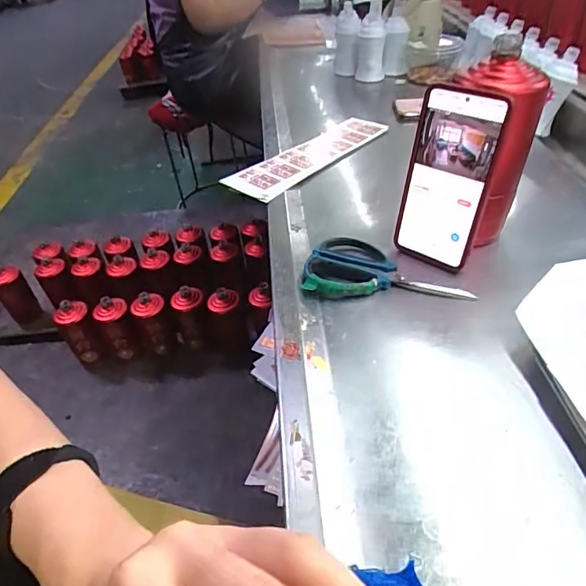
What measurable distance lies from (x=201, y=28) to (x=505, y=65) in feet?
3.899

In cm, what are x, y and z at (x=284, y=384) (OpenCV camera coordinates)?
(-0.7, 7.5, 38.6)

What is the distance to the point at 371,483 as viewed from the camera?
32.2 cm

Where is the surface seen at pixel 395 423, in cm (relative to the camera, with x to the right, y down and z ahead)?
(7.7, 9.8, 35.5)

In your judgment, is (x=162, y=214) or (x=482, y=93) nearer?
(x=482, y=93)

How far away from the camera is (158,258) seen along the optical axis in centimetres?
126.7

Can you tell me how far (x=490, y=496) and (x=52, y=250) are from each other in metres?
1.301

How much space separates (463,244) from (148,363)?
90.3 cm

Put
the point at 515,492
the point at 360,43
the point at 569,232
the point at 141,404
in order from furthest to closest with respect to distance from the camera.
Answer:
the point at 141,404, the point at 360,43, the point at 569,232, the point at 515,492

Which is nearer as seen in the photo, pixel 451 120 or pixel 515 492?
pixel 515 492

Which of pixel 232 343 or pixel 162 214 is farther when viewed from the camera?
pixel 162 214

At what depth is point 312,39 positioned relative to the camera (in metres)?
1.276

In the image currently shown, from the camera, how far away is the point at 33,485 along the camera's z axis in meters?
0.262

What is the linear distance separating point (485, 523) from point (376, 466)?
77 mm

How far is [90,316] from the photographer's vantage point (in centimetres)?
113.4

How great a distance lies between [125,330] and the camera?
1.148 m

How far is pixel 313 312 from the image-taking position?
0.453m

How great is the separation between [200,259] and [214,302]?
0.703 ft

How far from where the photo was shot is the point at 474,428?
34.9 cm

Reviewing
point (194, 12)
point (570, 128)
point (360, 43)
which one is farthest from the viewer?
point (194, 12)

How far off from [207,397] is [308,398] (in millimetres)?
779

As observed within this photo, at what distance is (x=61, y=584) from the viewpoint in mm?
229

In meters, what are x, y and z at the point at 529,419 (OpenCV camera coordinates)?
(0.175, 0.093, 0.349)
